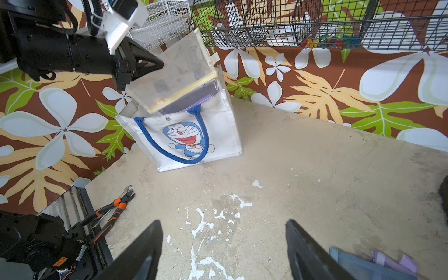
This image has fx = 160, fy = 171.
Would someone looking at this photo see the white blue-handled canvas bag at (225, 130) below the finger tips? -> No
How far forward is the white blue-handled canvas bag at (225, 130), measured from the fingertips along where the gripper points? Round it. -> 37 cm
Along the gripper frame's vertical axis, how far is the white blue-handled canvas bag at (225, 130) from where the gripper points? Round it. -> Down by 10 cm
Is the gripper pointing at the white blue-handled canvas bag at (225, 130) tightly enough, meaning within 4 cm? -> No
